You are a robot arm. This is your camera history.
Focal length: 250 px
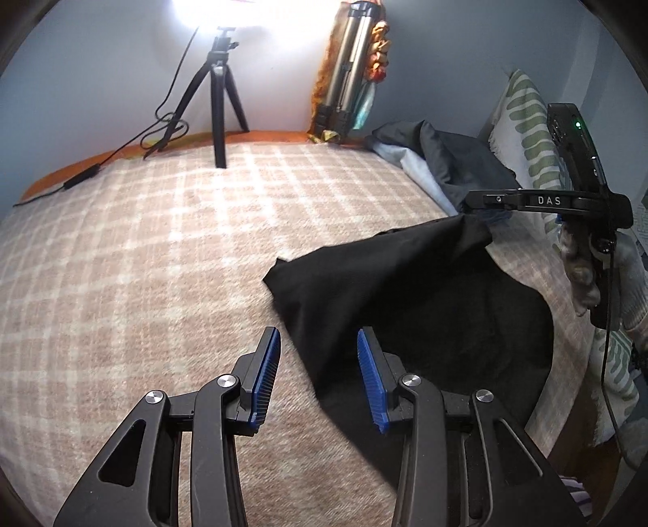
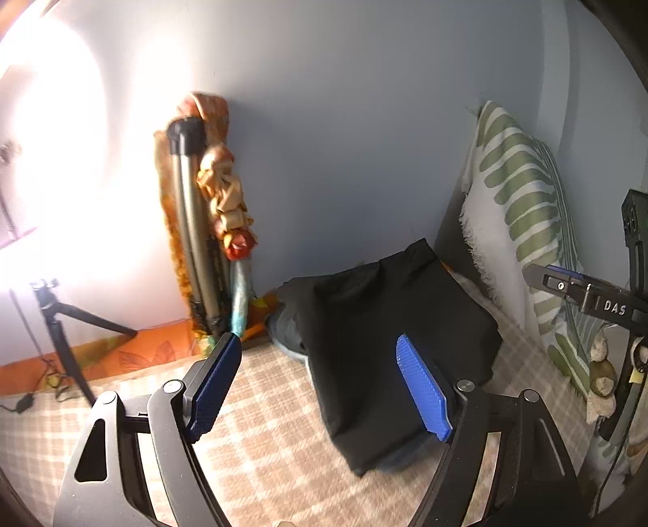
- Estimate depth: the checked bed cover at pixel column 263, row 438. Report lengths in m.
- Roughly 0.229 m
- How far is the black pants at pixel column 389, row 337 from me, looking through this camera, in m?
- Roughly 0.260 m
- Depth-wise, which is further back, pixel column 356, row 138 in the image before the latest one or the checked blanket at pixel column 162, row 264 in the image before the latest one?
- Pixel column 356, row 138 in the image before the latest one
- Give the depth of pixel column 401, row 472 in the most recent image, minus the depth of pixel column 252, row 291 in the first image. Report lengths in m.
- 0.028 m
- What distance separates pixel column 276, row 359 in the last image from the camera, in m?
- Roughly 0.313 m
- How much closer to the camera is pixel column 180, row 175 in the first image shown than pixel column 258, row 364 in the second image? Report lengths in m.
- 0.052 m
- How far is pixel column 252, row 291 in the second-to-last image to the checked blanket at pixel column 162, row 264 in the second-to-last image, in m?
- Roughly 0.079 m
